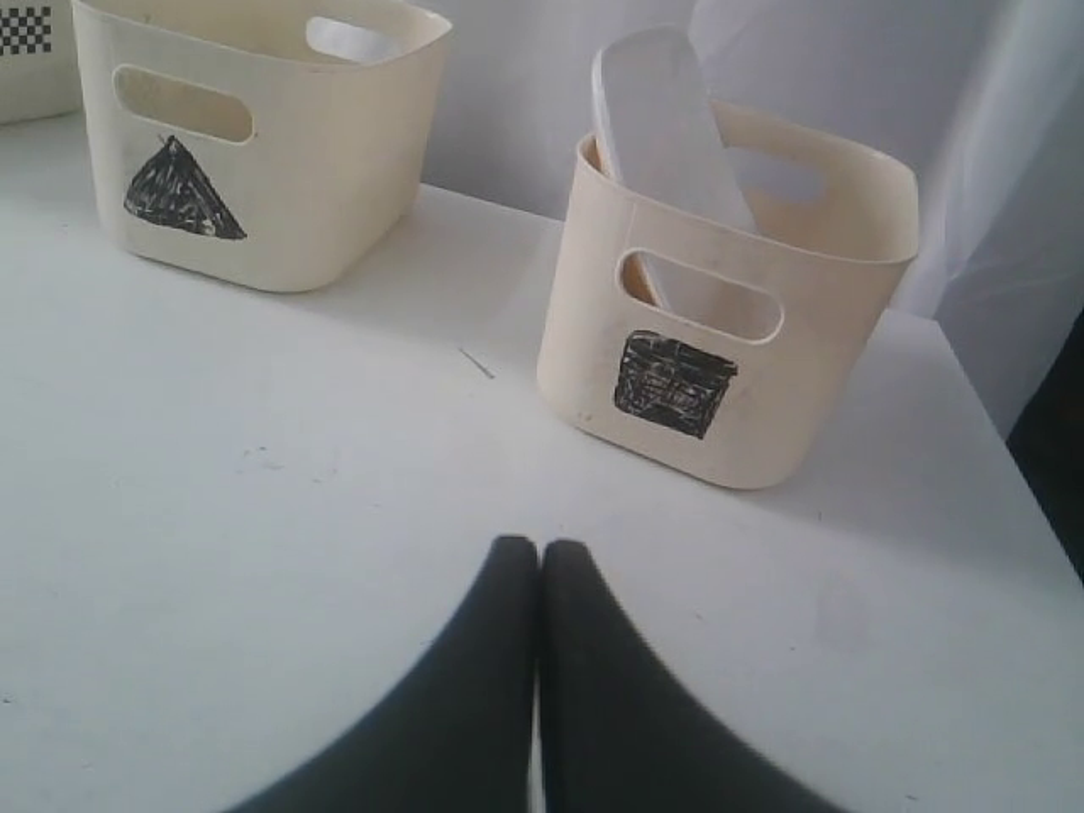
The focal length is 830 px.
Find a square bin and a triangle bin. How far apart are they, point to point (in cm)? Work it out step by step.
Square bin: at (729, 322), depth: about 43.5 cm
Triangle bin: at (254, 134), depth: about 45.7 cm
Offset in the image plane: about 27.4 cm
Depth offset = 45.7 - 43.5 = 2.2 cm
Total distance = sqrt(offset in the image plane^2 + depth offset^2) = sqrt(27.4^2 + 2.2^2) = 27.5 cm
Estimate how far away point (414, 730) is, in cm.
7.0
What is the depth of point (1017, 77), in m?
0.676
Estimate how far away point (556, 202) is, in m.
0.812
